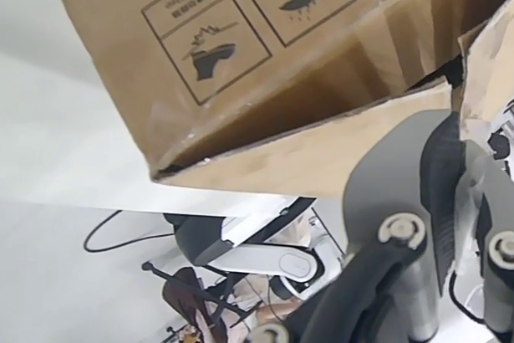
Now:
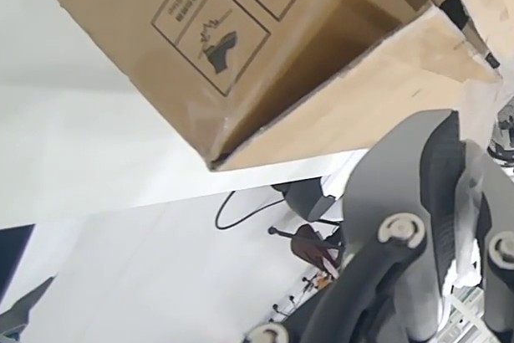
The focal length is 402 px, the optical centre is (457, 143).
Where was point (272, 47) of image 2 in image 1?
[268, 69]
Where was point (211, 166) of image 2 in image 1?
[155, 176]
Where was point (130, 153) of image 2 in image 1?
[33, 139]
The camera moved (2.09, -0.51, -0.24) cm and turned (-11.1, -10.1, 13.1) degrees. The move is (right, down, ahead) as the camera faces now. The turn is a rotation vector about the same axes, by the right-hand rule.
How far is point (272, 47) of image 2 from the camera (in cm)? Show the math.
Same point in image 1: (268, 69)
Lens distortion: small
With the camera's turn undone = (268, 69) rotated by (11.1, 10.1, -13.1) degrees = (322, 30)
Parallax in x = 322 − 272 = 50 px
Pixels from centre = 322 − 457 = -135 px
Depth = (focal length × move right − pixels from centre × move ahead) / parallax = (402 × 2.09 − (-135) × (-0.24)) / 50 = (840.18 − 32.4) / 50 = 807.78 / 50 = 16.2 cm
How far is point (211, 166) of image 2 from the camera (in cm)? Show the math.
Same point in image 1: (155, 176)
Lens distortion: too large to triangulate
Estimated depth ≈ 16.3 cm
